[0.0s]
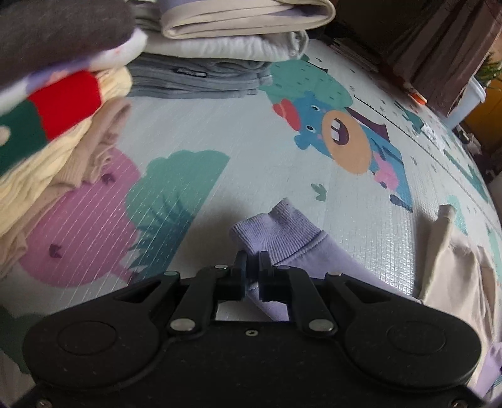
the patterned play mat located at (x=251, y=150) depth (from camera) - 11 inches
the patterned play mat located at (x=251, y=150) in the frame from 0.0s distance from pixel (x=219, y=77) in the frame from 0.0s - 5 inches
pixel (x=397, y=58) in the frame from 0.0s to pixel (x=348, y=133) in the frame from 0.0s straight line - 31 inches
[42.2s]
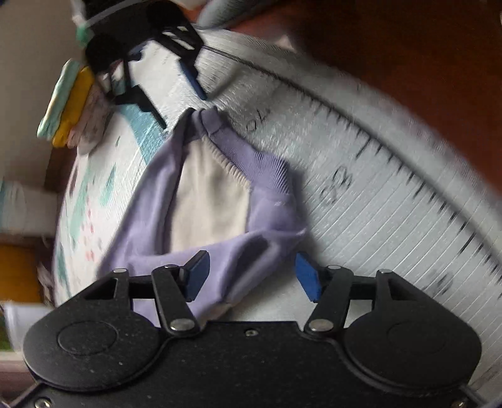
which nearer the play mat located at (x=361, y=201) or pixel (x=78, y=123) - the play mat located at (x=361, y=201)
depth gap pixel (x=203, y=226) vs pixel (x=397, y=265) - 4 inches
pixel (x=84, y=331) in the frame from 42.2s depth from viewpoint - 2 inches
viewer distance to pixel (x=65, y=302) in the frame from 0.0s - 5 inches
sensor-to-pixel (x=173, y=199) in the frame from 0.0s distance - 8 inches
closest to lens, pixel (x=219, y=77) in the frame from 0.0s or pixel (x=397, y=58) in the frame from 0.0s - pixel (x=219, y=77) in the frame from 0.0s
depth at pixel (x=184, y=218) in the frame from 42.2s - 9 inches
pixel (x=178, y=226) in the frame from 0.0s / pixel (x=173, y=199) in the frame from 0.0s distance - 1 inch
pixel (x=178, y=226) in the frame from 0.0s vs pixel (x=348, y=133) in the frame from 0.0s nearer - pixel (x=178, y=226) in the frame from 0.0s
